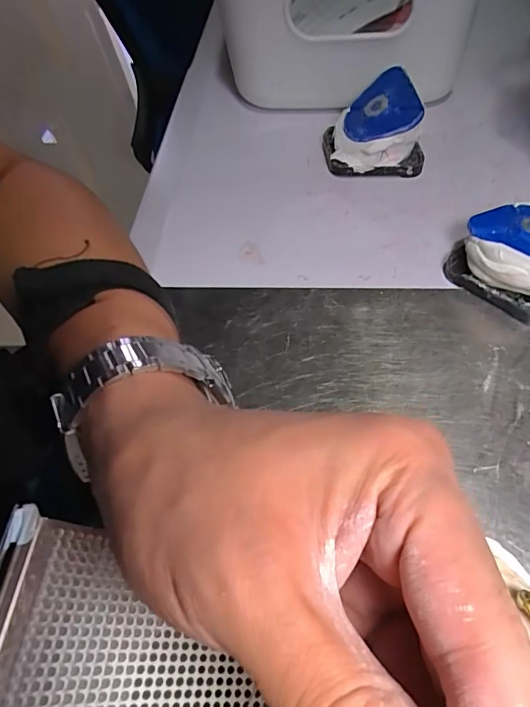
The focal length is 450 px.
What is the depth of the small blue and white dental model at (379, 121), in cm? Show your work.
Edges: (394, 66), (393, 175)
Physical size ≈ 7.8 cm
Apparent size = √((394 − 393)² + (175 − 66)²) = 109 px
Depth = focal length × physical size / apparent size = 450 × 7.8 / 109 = 32.2 cm
